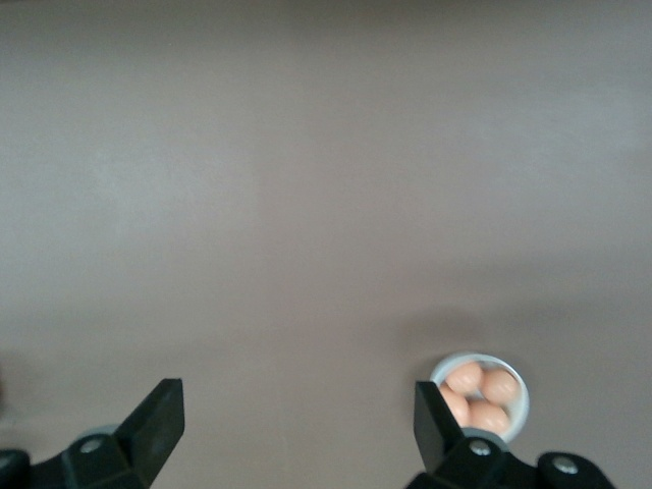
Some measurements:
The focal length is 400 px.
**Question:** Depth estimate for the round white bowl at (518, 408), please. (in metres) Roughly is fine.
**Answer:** 0.48 m

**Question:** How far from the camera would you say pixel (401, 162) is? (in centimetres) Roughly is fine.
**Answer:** 49 cm

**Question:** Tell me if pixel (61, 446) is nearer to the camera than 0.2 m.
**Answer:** Nope

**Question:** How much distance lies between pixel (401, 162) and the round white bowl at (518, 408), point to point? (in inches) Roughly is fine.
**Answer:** 13 in

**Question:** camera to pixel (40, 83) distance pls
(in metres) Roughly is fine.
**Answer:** 0.49 m

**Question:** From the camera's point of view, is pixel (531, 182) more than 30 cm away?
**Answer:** Yep

